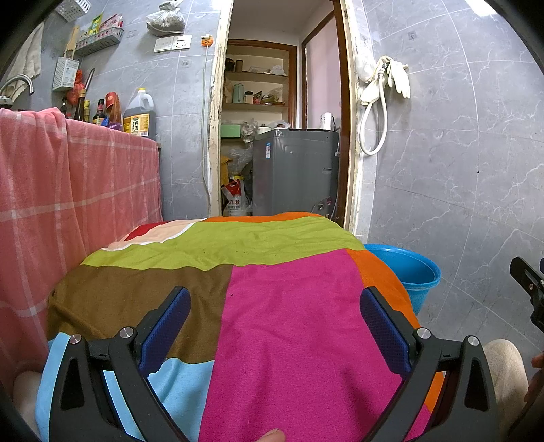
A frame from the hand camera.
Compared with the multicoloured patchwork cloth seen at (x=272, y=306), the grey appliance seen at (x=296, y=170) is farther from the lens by one thousand one hundred six millimetres.
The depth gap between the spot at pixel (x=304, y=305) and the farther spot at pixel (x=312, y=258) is eighty-four millimetres.
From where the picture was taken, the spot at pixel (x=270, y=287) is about two hundred thirty-eight millimetres away.
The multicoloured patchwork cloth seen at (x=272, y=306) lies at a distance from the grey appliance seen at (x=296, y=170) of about one thousand two hundred seven millimetres.
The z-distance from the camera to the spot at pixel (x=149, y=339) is sixty-three millimetres.
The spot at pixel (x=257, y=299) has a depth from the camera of two hundred seventeen millimetres.
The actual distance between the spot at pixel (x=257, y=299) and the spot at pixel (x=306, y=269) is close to eighty-six millimetres.
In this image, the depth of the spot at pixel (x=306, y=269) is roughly two hundred seventy-three millimetres.
